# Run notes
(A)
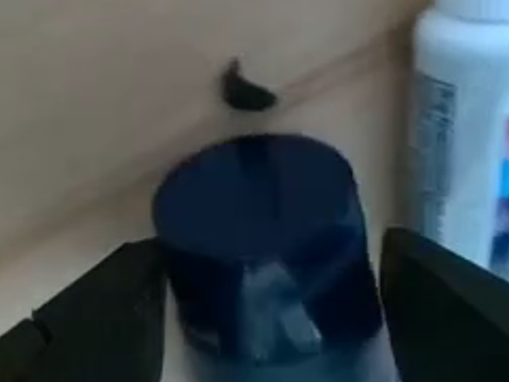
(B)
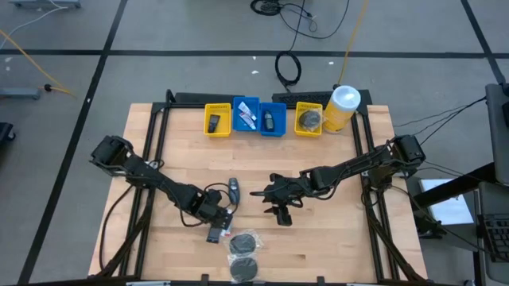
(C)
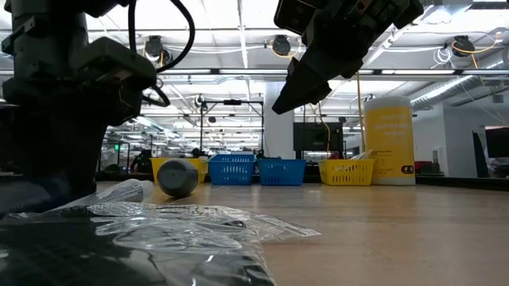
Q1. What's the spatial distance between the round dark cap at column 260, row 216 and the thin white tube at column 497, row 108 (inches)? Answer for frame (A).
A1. 1.5 inches.

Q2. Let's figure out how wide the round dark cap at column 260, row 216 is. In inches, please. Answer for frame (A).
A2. 1.1 inches.

